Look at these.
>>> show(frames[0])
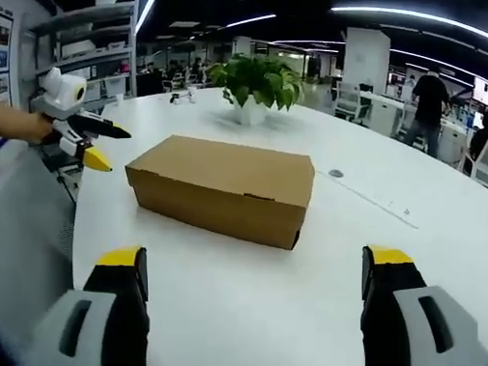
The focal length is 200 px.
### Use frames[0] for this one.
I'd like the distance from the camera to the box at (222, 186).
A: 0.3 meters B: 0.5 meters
A: 0.3 meters

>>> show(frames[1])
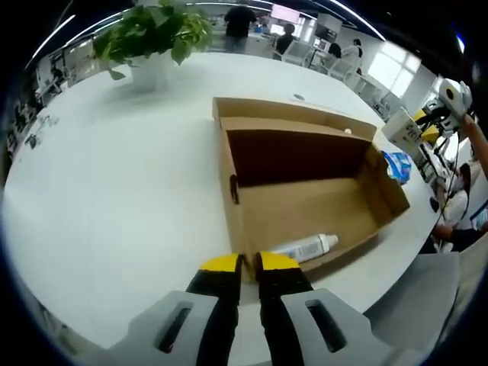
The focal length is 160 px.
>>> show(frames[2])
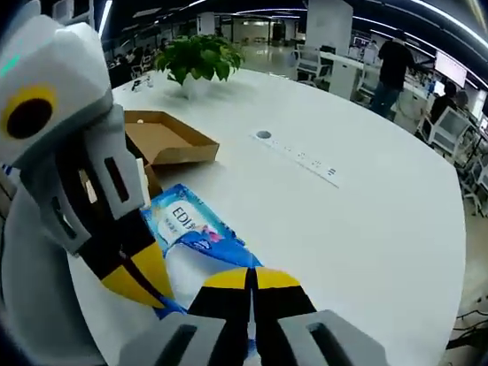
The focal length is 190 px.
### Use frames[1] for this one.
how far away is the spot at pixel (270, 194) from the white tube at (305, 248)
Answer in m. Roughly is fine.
0.1 meters

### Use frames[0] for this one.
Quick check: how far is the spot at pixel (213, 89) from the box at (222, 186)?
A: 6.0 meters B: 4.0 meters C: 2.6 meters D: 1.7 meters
D: 1.7 meters

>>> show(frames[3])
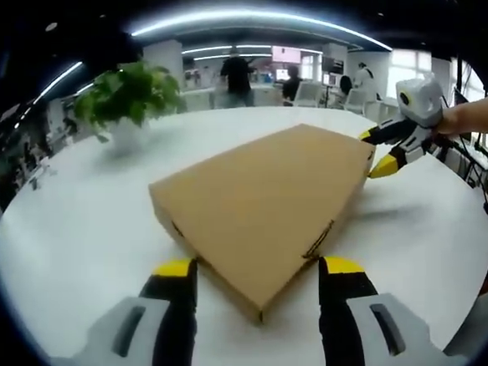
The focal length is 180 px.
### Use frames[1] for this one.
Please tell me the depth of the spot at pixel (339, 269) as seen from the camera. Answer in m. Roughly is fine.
0.2 meters

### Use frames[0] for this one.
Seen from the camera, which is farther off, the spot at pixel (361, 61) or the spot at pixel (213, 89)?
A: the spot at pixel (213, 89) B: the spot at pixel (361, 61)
B: the spot at pixel (361, 61)

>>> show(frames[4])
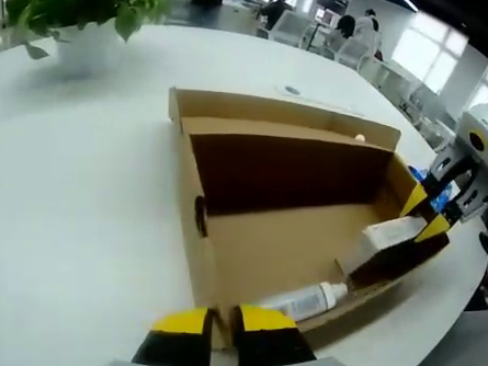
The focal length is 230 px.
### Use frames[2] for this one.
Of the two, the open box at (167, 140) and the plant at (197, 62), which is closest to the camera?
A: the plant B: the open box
B: the open box

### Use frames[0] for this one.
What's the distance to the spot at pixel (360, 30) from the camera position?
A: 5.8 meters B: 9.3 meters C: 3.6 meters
C: 3.6 meters

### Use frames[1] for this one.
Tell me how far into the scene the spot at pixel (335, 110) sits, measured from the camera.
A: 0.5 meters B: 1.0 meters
A: 0.5 meters

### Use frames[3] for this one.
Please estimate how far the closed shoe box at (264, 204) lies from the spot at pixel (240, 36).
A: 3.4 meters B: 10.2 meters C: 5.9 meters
C: 5.9 meters

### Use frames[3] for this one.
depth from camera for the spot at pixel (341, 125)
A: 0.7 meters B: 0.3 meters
A: 0.7 meters

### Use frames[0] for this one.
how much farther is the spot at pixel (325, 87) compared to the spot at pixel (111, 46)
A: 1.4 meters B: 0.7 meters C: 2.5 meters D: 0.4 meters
C: 2.5 meters

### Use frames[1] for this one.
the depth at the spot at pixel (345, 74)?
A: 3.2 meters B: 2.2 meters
B: 2.2 meters

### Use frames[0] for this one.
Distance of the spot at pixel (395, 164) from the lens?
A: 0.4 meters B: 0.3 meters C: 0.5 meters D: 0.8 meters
C: 0.5 meters

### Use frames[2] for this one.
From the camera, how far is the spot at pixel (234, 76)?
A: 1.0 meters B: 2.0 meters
A: 1.0 meters

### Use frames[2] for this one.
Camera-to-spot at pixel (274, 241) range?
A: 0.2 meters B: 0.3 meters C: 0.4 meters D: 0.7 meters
B: 0.3 meters

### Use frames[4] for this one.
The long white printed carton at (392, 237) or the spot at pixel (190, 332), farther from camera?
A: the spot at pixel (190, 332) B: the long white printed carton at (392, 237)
B: the long white printed carton at (392, 237)

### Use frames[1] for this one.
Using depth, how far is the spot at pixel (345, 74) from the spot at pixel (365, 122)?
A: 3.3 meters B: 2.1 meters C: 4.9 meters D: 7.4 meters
A: 3.3 meters

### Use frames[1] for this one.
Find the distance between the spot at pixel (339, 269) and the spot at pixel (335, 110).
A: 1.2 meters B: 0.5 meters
B: 0.5 meters

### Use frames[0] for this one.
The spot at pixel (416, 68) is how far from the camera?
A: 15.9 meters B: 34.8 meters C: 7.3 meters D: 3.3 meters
D: 3.3 meters

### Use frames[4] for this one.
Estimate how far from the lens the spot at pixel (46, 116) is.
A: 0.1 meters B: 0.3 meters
B: 0.3 meters

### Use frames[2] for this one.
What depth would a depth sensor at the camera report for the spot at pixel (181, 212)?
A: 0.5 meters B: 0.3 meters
B: 0.3 meters

